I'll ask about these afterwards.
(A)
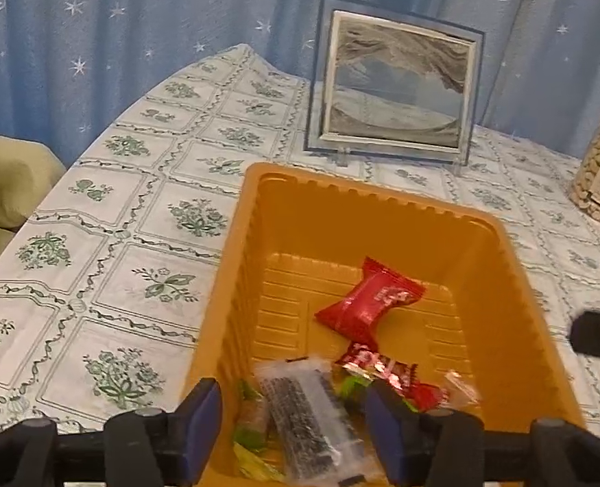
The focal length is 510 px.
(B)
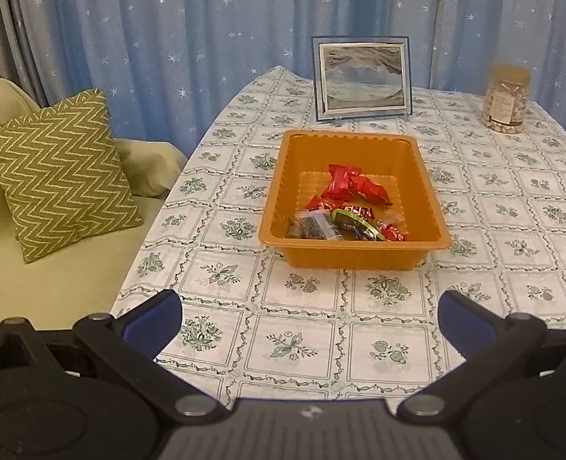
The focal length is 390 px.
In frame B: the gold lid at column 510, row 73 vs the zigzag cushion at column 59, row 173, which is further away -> zigzag cushion
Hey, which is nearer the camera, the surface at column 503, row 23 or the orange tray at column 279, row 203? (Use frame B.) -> orange tray at column 279, row 203
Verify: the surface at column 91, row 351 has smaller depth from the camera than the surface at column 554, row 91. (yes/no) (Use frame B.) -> Yes
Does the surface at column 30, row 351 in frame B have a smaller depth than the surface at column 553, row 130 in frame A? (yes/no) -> Yes
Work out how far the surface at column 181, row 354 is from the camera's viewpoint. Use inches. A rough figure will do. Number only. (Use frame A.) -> 12
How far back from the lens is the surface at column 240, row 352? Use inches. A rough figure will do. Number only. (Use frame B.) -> 15
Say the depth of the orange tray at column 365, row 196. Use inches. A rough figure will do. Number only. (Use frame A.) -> 15
